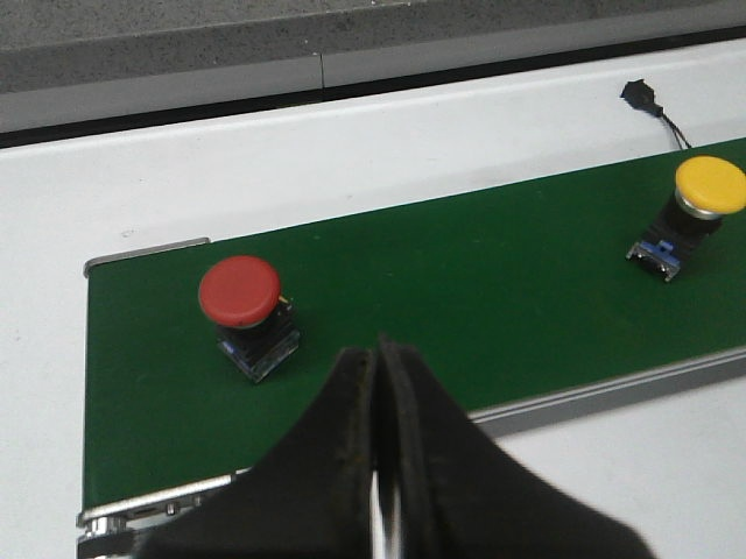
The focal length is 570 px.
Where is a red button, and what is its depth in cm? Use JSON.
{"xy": [239, 290], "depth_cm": 27.7}
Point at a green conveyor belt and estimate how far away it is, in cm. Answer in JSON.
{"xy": [508, 282], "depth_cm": 36.4}
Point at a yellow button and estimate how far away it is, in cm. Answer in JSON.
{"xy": [711, 183], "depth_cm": 31.3}
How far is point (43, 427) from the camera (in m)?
0.379
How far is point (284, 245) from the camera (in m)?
0.377
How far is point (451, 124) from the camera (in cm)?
53.5
